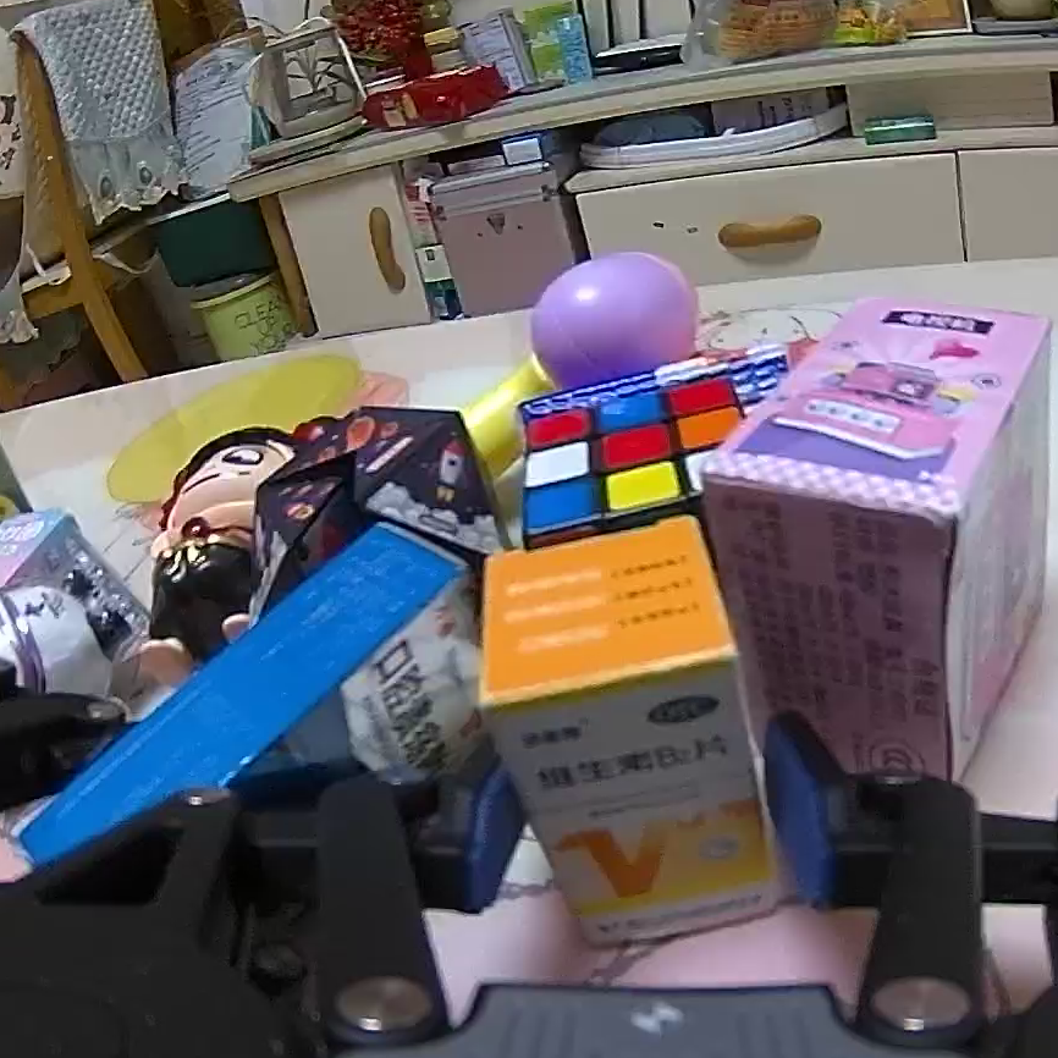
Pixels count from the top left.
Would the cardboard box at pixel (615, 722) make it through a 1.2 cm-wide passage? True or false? false
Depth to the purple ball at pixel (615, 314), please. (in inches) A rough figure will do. 8 in
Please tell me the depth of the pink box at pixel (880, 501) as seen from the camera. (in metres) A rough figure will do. 0.12 m
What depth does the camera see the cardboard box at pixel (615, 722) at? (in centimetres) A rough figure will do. 10 cm
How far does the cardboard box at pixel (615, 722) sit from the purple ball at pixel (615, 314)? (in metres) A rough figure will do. 0.14 m
